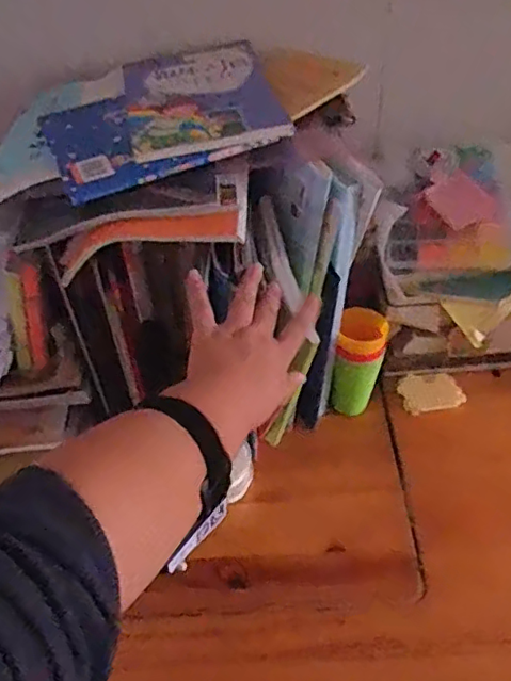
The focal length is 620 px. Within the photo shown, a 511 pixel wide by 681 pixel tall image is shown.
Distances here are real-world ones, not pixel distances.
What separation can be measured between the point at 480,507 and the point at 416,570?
0.101 m

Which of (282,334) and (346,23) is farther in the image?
(346,23)

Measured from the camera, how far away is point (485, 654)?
1.784 feet

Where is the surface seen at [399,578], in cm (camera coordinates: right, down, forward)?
(14.1, 23.3, 60.5)

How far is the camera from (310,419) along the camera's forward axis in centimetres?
73.7

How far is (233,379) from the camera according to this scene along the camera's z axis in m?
0.441

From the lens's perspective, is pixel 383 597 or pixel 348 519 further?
pixel 348 519

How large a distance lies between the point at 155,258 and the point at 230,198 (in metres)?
0.093

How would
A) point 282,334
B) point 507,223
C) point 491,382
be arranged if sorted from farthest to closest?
point 491,382 → point 507,223 → point 282,334

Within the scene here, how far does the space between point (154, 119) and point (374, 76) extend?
31.7 centimetres

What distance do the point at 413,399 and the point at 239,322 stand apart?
0.348 metres

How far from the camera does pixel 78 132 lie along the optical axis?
616mm

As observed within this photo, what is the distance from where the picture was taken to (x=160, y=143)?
22.75 inches

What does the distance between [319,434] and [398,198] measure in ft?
0.952

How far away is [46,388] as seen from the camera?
0.671 metres

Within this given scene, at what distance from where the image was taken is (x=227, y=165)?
588 millimetres

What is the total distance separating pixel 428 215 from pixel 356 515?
1.117ft

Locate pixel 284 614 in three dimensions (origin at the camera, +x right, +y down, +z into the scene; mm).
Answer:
(28, 263, 591)

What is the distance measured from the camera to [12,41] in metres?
1.109

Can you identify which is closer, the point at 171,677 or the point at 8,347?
the point at 171,677

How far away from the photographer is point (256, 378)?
453 mm

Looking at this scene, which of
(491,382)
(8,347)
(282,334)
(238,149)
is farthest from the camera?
(491,382)

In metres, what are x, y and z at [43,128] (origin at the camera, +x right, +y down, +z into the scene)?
(-0.211, -0.211, 0.624)
